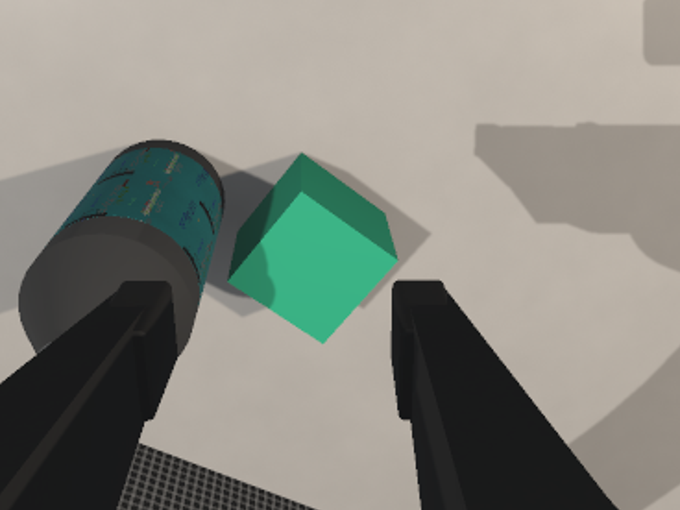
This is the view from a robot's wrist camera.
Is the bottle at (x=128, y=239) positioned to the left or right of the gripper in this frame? left
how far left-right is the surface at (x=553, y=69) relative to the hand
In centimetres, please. 13cm right
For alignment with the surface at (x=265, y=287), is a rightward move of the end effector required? nope
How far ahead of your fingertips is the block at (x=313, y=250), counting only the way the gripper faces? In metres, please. 0.21m
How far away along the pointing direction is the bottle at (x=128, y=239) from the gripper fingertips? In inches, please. 6in
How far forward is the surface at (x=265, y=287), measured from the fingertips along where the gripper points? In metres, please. 0.21m
